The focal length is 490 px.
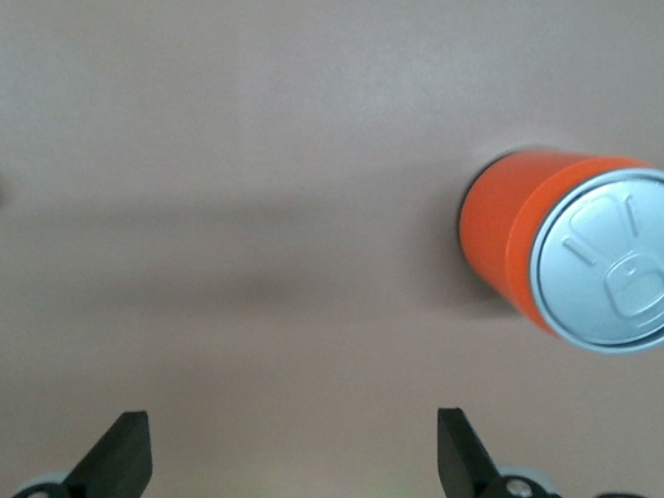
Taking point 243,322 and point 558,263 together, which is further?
point 243,322

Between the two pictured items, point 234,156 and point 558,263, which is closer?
point 558,263

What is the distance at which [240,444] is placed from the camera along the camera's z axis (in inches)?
27.22

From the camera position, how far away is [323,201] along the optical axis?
611mm

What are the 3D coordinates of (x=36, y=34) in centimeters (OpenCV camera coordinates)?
(-34.8, -25.2, 56.1)

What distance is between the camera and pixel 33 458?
0.695 metres

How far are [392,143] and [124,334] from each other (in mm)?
430

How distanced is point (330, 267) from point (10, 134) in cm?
42.8

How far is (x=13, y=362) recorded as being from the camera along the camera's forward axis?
659 millimetres

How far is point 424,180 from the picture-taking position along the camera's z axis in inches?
23.85

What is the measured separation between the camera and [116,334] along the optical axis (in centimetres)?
65.1

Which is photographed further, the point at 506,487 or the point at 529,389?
the point at 529,389

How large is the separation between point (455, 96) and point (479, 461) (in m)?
0.531

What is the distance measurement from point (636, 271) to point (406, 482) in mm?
454

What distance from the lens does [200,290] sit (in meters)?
0.637

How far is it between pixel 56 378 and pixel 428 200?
554 mm

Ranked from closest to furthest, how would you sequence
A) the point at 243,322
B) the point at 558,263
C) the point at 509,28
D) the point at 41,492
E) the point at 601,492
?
the point at 41,492
the point at 558,263
the point at 509,28
the point at 243,322
the point at 601,492

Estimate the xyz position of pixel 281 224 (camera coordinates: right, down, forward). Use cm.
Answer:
(-6.4, -3.1, 61.8)

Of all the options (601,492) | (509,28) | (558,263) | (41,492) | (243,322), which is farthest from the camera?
(601,492)

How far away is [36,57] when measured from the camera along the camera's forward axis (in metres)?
0.567

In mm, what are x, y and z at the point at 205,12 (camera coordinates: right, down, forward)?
(-147, -275, 557)

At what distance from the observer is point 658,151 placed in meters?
0.598

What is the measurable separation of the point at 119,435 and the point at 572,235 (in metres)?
0.388
